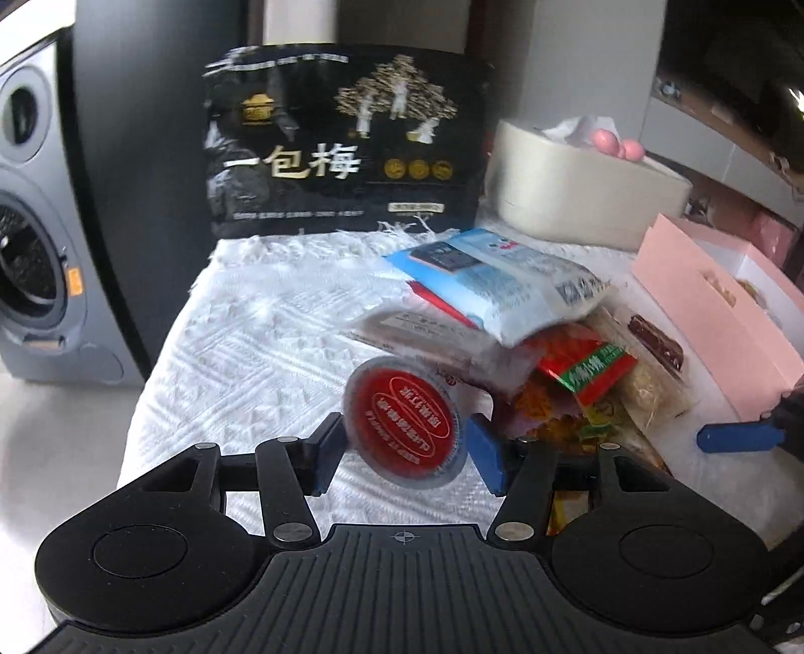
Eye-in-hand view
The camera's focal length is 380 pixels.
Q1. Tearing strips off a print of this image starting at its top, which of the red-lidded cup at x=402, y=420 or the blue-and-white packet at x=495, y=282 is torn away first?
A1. The blue-and-white packet.

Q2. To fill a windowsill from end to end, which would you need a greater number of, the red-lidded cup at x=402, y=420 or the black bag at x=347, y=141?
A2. The red-lidded cup.

